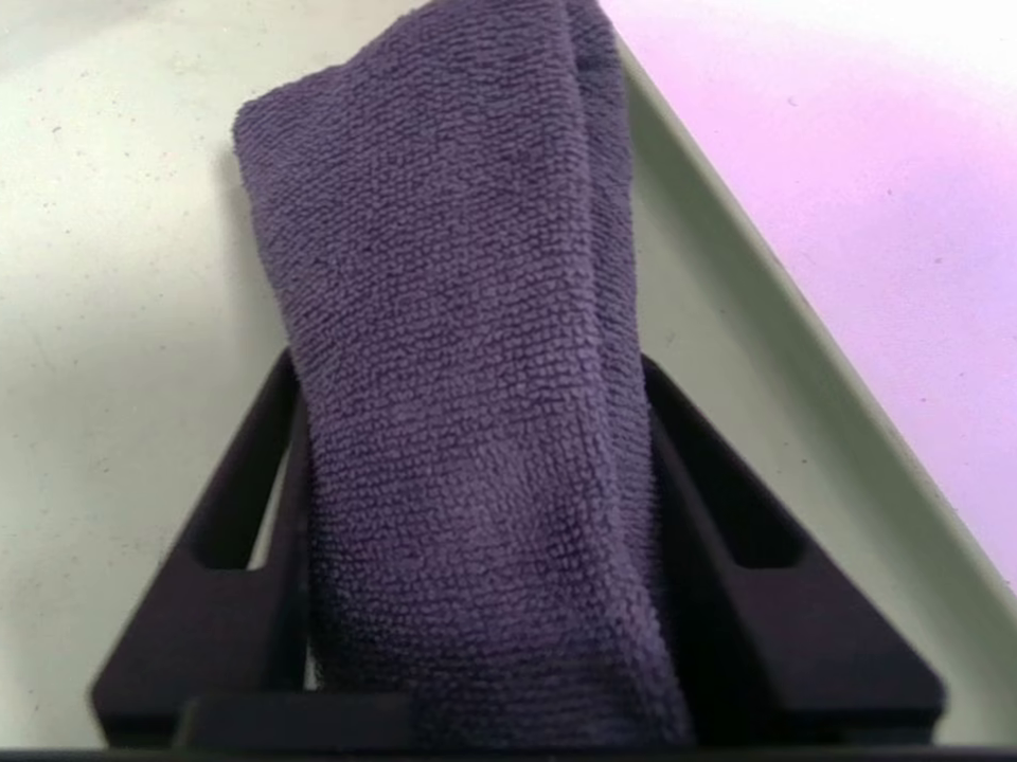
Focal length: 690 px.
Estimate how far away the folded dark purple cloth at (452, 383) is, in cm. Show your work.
Real size ~ 5.3 cm
Edges: (303, 399), (641, 363)
Size in the image = sqrt((641 - 303)**2 + (399 - 363)**2) = 340 px
Depth = focal length * real size / size in the image = 690 * 5.3 / 340 = 10.8 cm
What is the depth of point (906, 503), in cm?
11.9
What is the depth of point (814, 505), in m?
0.12
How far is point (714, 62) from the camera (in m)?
0.14
